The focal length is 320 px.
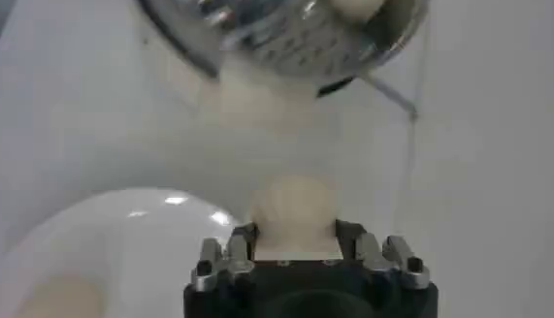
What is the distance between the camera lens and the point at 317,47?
0.342 meters

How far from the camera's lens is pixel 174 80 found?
1.401 feet

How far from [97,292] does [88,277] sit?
20 millimetres

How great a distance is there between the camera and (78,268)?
36.4 cm

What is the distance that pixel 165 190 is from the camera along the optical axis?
0.389 meters

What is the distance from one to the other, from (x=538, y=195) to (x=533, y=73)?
0.882 ft

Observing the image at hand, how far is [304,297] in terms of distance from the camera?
111mm

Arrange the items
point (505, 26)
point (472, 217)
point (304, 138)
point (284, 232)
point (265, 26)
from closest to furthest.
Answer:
1. point (284, 232)
2. point (265, 26)
3. point (304, 138)
4. point (472, 217)
5. point (505, 26)

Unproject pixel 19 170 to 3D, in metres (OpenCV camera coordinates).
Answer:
(-0.284, 0.012, 0.359)

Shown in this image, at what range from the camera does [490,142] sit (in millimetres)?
619

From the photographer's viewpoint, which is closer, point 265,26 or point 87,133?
point 265,26

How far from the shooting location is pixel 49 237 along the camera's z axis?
35.0cm

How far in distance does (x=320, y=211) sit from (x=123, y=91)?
32.3 centimetres

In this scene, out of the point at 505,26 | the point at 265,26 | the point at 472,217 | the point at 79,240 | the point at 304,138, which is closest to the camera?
the point at 265,26

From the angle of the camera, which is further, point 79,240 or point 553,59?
point 553,59

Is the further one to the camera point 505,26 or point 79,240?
point 505,26

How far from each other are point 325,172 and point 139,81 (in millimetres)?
289

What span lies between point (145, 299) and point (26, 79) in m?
0.289

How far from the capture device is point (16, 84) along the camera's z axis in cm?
36.6

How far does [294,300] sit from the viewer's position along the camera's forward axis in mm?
110

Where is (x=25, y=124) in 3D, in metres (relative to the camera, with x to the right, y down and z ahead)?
(-0.283, -0.039, 0.365)

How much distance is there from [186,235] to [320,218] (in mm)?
256

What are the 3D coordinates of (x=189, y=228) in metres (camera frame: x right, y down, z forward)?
(-0.109, 0.086, 0.404)
